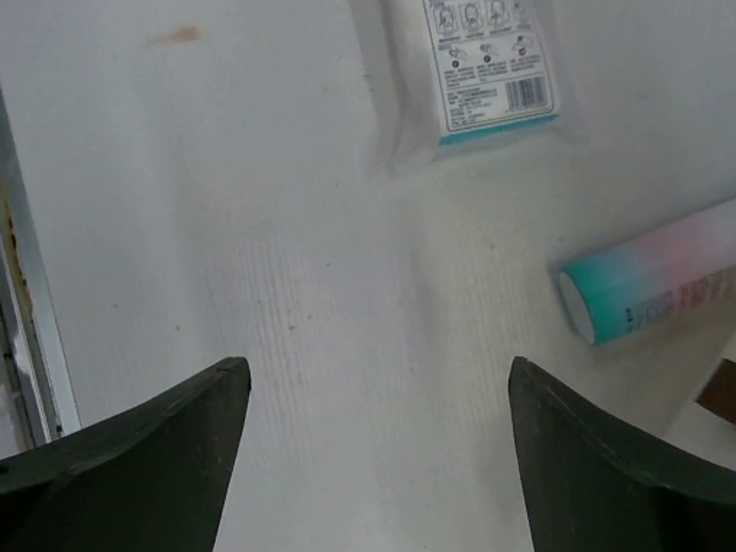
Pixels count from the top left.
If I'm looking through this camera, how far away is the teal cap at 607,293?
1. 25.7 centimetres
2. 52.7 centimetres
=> 1
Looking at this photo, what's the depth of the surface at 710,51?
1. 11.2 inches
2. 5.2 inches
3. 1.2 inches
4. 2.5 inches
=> 1
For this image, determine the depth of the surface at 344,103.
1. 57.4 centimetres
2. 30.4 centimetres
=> 2
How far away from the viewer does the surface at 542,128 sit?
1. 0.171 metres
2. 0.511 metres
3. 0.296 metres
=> 3
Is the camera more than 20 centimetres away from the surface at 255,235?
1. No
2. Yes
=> 2
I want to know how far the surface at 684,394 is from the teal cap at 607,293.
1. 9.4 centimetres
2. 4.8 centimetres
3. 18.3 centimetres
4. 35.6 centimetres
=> 1
